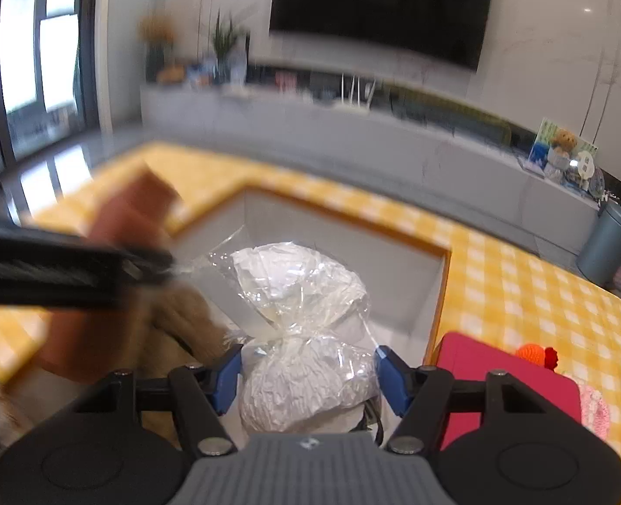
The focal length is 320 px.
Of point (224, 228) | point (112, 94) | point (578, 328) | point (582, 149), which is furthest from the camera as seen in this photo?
point (112, 94)

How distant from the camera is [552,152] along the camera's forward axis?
4.378 ft

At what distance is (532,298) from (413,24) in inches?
61.99

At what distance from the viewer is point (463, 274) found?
429 millimetres

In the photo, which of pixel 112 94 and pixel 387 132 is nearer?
pixel 387 132

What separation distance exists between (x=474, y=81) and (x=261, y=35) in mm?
1335

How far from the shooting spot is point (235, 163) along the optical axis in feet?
2.066

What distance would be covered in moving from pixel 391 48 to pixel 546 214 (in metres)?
1.206

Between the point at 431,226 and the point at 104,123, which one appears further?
the point at 104,123

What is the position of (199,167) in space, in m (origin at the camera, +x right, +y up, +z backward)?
(-0.218, 0.169, -0.604)

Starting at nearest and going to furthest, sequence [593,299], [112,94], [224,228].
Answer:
1. [224,228]
2. [593,299]
3. [112,94]

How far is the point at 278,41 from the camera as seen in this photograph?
1.766 metres

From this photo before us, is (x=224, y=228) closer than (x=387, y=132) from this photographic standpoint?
Yes

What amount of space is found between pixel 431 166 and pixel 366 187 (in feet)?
1.219

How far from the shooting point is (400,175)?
1.678 m

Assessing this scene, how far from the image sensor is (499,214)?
1531mm

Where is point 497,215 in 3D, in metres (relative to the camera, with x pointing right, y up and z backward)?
(0.992, 0.212, -1.535)

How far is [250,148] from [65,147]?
156.2 cm

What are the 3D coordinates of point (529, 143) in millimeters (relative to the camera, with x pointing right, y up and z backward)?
(1234, 648, -1475)

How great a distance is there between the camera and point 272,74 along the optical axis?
6.288 feet

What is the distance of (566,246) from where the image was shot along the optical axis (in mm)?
1405

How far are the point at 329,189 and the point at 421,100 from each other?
144.1 cm

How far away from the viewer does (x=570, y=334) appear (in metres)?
0.350
